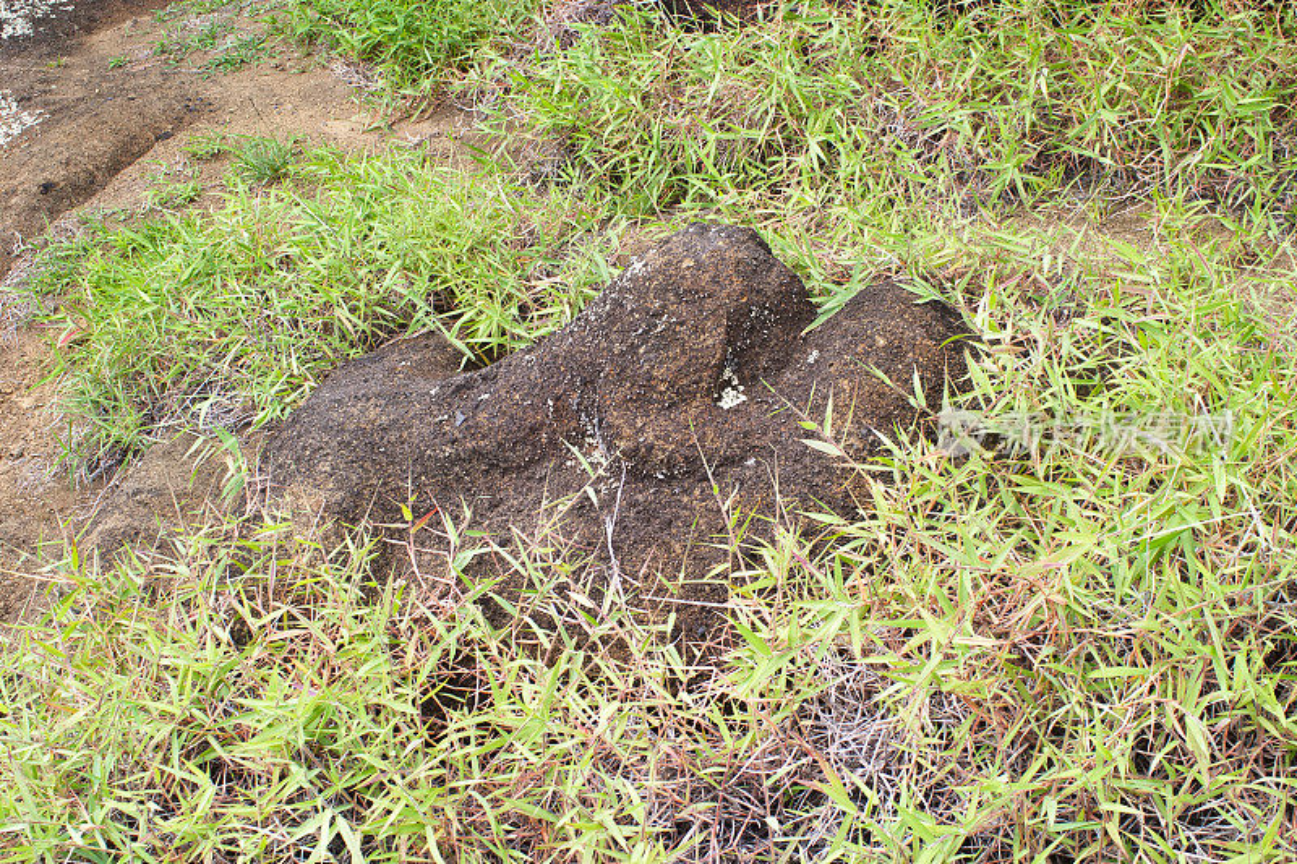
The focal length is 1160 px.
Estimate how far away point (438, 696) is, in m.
2.031
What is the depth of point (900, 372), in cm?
220.9
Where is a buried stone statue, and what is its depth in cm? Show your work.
Pixel: (623, 428)
Edge pixels: (273, 501), (963, 355)
Span in pixels = √((963 - 273)² + (501 - 355)²) = 705 px
Physical span ≈ 140.0 cm
Distance = focal length · physical span / span in pixels = 1160 · 140.0 / 705 = 230.4 cm
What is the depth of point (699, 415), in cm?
225.2
